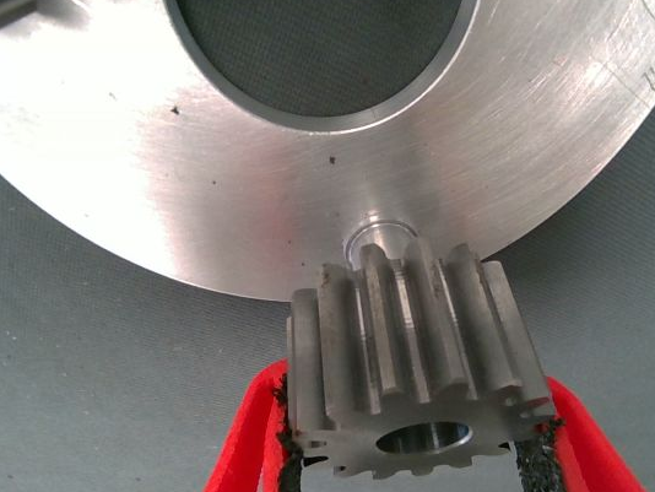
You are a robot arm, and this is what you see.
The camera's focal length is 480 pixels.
Q: What's the depth to pixel <605, 232>, in centimetres? Reply in plain English.
A: I'd estimate 11.8 centimeters.
Q: Where along the depth axis is pixel <626, 184>, counting from the camera, in centimetres? Reply in plain English.
A: 10.9 centimeters, roughly.
Q: Work out how far pixel <373, 433> is from the camera's viewpoint. I need it in centimetres. Reply in plain English.
A: About 7.1 centimeters.
